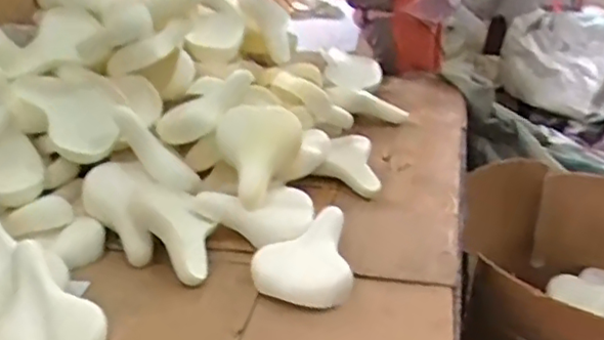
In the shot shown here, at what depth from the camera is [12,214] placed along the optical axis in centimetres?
138.7

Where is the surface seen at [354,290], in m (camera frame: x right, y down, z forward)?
(0.104, 0.236, 1.263)

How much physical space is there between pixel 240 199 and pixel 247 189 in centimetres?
2.7

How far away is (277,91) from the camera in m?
1.800

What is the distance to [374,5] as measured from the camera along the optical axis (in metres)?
2.489

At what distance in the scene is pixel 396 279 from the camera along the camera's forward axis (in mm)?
1289

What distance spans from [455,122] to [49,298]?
1352 millimetres

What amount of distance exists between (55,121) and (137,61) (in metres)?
0.286

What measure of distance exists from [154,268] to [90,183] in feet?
0.952

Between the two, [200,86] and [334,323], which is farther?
[200,86]

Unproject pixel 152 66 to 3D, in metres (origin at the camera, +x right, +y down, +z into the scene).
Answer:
(-0.380, -0.263, 1.629)

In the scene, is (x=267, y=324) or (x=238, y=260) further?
(x=238, y=260)

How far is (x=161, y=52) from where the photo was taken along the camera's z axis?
1.620 m

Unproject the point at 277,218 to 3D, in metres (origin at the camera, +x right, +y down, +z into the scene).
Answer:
(-0.053, 0.107, 1.415)

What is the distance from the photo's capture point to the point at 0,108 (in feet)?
4.732

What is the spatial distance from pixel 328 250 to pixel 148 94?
0.671 m

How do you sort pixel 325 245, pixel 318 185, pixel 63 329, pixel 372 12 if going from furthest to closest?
pixel 372 12
pixel 318 185
pixel 325 245
pixel 63 329

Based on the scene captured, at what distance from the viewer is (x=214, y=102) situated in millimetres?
1582

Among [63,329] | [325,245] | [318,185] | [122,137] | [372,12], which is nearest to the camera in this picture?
[63,329]

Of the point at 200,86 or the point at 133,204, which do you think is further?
the point at 200,86

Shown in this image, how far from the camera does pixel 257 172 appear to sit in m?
1.449

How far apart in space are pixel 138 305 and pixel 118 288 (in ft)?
0.249

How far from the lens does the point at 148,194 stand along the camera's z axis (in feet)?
4.538
